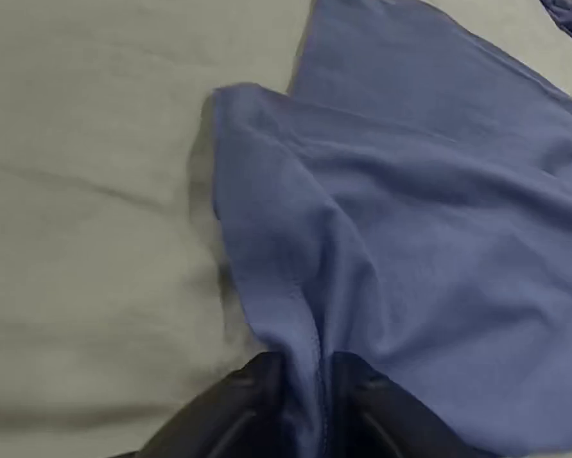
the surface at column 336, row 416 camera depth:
0.087m
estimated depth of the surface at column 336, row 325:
0.116m
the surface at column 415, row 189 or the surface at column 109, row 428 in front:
the surface at column 109, row 428
